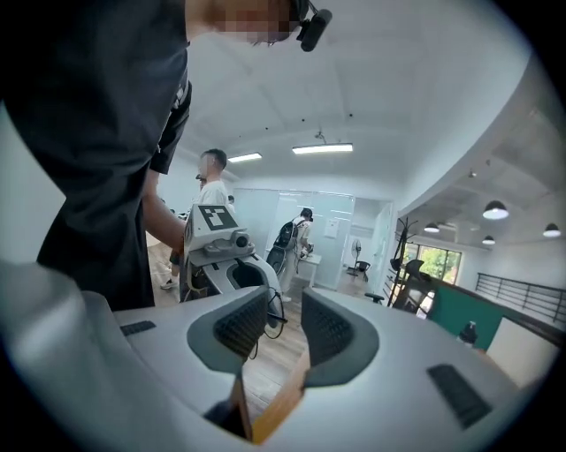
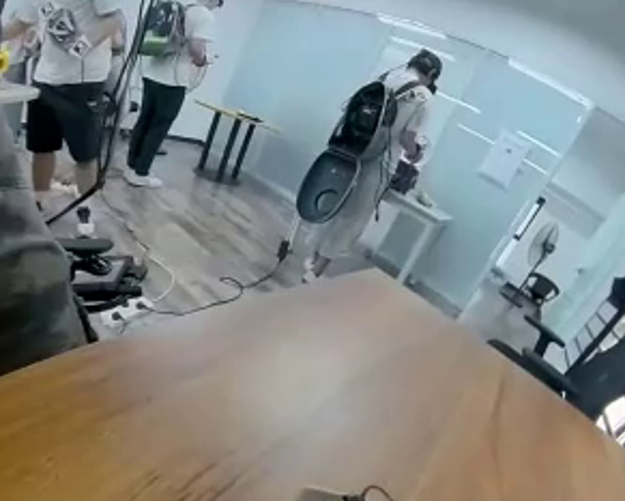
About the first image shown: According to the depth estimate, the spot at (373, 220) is 3.5 m from the camera.
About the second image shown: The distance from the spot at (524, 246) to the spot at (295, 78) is 3.5 m.
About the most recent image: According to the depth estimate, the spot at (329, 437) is 0.2 m from the camera.
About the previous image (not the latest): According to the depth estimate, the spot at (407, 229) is 1.6 m from the camera.
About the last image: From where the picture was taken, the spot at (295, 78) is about 3.8 m away.
